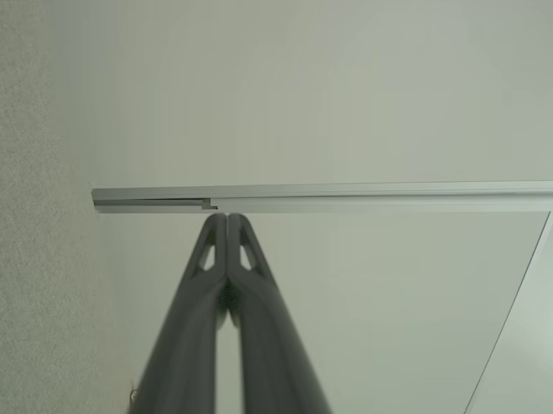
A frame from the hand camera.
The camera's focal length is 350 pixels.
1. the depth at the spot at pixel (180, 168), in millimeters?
696 millimeters.
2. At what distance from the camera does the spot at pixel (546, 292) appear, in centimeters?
97.7 centimeters.
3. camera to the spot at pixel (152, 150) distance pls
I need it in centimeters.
67.2 centimeters.
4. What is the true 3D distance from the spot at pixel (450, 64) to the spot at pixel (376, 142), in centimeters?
18.4 centimeters.
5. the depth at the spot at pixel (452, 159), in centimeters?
75.4 centimeters.
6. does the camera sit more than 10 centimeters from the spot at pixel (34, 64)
Yes.
